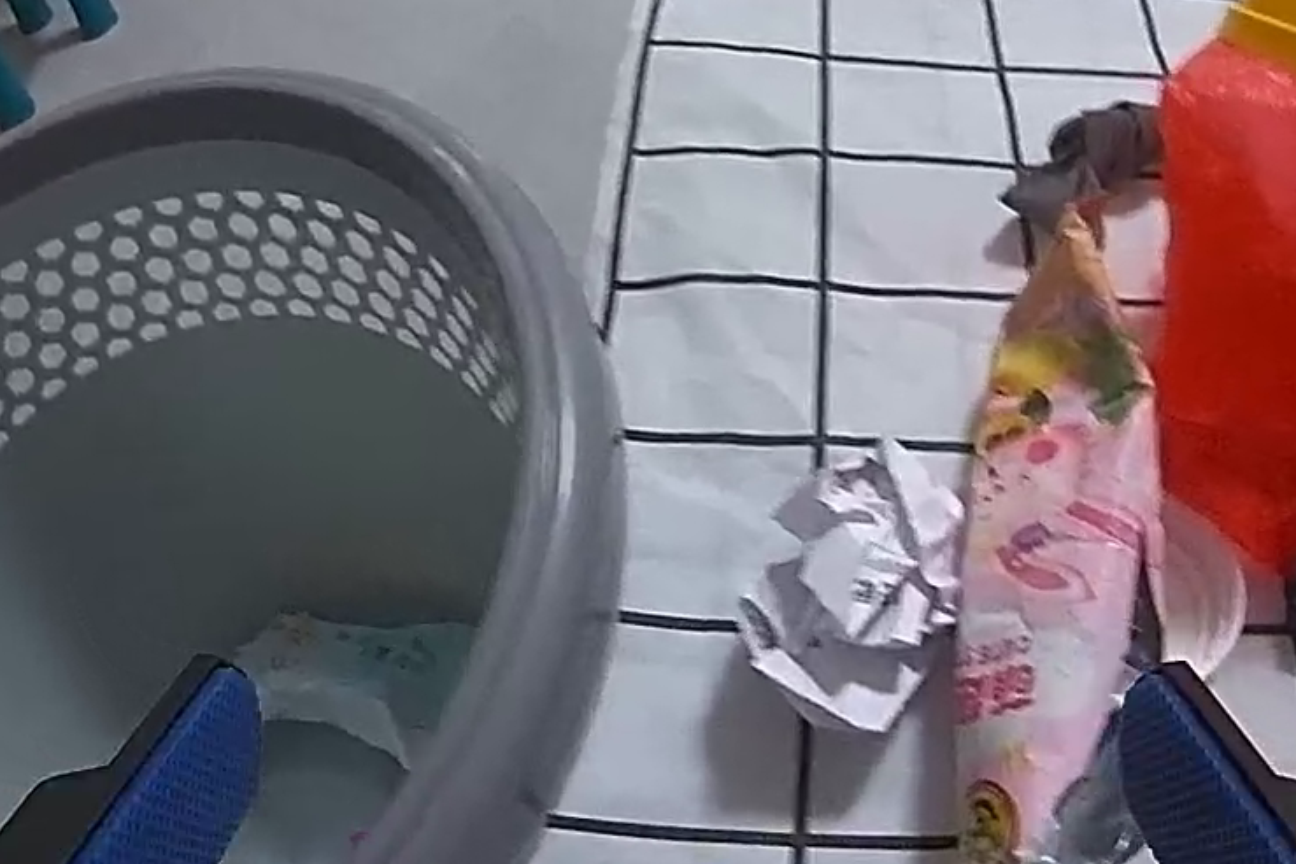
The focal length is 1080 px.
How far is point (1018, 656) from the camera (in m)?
0.154
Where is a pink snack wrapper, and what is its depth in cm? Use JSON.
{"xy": [1044, 598], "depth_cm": 15.6}
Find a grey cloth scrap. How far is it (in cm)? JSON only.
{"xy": [1096, 160], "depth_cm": 23.4}
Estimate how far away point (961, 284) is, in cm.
23.0
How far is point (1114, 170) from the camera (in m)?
0.235
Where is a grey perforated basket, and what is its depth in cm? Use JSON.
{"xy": [132, 528], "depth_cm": 35.9}
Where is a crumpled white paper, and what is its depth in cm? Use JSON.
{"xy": [860, 580], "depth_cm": 16.7}
